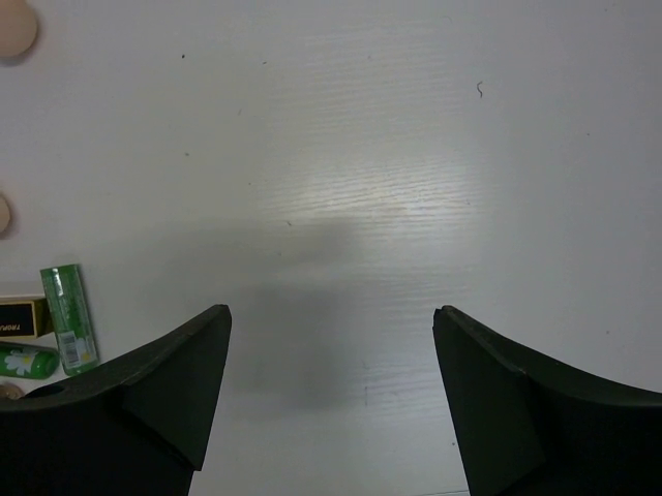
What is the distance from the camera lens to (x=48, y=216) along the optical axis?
0.829 ft

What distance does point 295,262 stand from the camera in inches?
10.14

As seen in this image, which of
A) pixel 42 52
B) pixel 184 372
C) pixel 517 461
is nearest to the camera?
pixel 517 461

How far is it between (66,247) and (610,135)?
35.3 cm

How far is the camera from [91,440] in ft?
0.212

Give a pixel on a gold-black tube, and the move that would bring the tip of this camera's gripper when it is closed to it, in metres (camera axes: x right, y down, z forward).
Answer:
[21, 316], offset (-0.183, 0.016, 0.086)

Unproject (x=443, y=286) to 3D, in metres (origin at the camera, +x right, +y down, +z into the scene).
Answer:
(0.067, 0.022, 0.261)

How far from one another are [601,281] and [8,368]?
14.67 inches

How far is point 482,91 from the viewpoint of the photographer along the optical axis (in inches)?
10.00

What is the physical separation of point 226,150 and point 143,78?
0.221 ft

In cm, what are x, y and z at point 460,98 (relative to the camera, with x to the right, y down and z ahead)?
(7.7, -9.7, 25.4)

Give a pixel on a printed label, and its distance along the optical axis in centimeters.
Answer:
(69,344), 24.1 centimeters

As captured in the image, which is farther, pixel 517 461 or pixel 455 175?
pixel 455 175

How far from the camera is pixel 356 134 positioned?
9.99 inches

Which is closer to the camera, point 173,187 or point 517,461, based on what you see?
point 517,461

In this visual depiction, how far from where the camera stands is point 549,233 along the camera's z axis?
260mm

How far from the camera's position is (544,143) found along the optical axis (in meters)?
0.257

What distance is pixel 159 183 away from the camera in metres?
0.253

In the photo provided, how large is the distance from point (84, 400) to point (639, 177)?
1.029 feet
